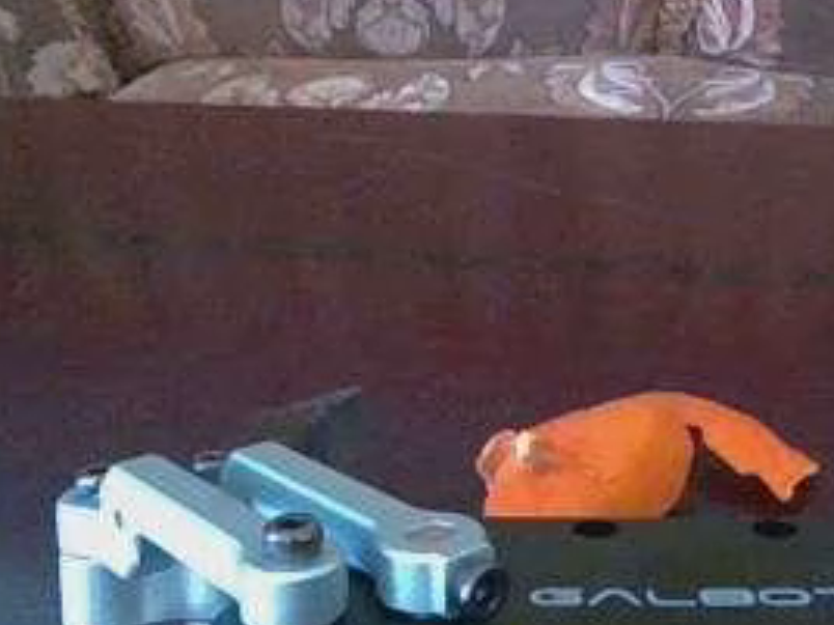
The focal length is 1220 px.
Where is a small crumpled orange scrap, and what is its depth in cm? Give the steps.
Position in the image: (639, 455)
Opposite edges: (477, 457), (807, 457)
Size in pixels = 807 - 477 = 330 px
Actual size ~ 6.2 cm
Depth = focal length * actual size / size in pixels = 1220 * 6.2 / 330 = 22.9 cm
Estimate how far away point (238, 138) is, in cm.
35.7
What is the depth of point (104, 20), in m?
1.363
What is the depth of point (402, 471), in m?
0.236
